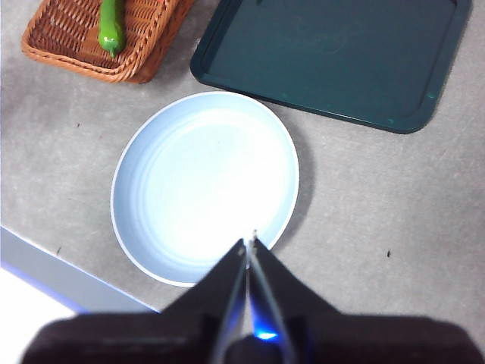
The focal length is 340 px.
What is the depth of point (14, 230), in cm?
41.4
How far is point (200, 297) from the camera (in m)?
0.085
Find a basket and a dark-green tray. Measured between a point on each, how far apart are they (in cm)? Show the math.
Basket: pixel (142, 38), depth ≈ 35.6 cm
Dark-green tray: pixel (334, 57), depth ≈ 35.3 cm
Offset in the image plane ≈ 19.9 cm
Depth offset = 35.6 − 35.3 = 0.3 cm
Total distance = √(offset in the image plane² + depth offset²) = √(19.9² + 0.3²) = 19.9 cm
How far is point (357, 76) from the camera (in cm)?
33.9
